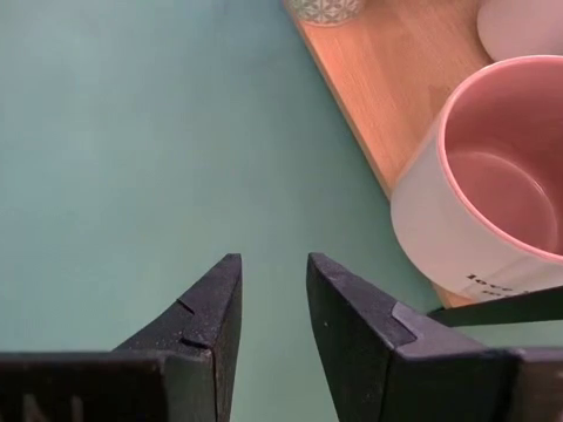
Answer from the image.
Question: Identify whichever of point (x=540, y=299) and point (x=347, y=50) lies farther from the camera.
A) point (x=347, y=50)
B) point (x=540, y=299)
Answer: A

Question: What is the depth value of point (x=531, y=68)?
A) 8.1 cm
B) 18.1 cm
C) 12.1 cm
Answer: B

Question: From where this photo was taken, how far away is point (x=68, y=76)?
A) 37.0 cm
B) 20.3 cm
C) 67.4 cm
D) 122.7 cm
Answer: A

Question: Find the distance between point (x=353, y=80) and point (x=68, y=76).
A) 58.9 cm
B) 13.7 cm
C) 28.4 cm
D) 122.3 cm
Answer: C

